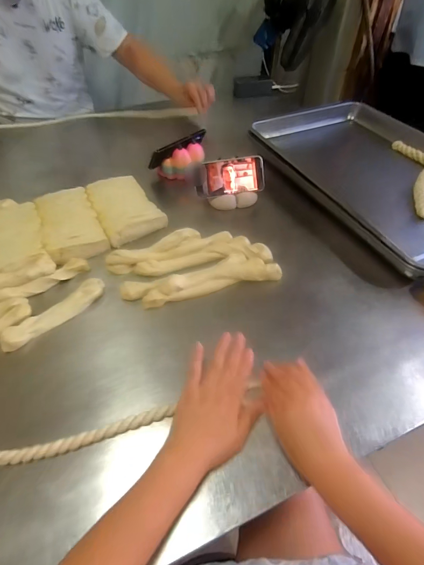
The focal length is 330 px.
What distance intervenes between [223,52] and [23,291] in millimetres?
1565

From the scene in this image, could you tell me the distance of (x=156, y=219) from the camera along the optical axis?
67.0 centimetres

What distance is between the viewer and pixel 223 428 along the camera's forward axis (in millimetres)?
389

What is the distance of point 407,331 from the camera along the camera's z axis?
0.523 metres

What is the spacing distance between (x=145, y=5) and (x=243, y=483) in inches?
64.85

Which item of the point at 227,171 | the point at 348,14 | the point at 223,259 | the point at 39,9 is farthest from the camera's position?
the point at 348,14

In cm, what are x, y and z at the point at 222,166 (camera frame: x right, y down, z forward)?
(2.3, -25.2, 71.2)

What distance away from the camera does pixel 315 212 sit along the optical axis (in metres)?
0.742

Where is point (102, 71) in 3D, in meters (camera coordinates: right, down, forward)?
(-0.474, -0.914, 1.423)

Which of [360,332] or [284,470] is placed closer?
[284,470]

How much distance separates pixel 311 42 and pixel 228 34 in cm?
39.3

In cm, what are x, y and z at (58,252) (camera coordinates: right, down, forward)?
(-28.4, -5.5, 60.8)

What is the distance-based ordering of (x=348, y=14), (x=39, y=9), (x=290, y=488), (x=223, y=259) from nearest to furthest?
(x=290, y=488)
(x=223, y=259)
(x=39, y=9)
(x=348, y=14)

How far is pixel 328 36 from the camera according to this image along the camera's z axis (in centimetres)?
155.8

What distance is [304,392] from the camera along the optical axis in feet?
1.315

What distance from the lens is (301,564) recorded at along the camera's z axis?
0.451 meters

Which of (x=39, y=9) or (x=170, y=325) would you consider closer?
(x=170, y=325)

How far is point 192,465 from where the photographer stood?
35.8 centimetres

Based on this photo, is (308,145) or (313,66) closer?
(308,145)

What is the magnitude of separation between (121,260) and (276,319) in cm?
29.6

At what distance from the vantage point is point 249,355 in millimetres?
456

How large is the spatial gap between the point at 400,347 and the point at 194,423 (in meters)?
0.341

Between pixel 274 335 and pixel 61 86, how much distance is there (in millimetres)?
1128
